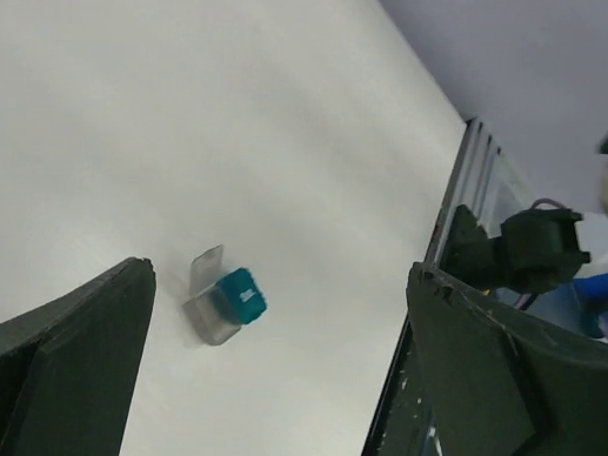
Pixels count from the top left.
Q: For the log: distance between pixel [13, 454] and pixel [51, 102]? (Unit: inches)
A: 12.0
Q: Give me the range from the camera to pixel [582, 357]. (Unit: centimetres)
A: 7.4
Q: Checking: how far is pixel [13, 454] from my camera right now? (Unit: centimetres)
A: 7.2
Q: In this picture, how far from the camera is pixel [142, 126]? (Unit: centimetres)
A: 36.1
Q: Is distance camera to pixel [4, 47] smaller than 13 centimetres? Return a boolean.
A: false
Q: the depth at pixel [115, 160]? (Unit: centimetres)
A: 33.9
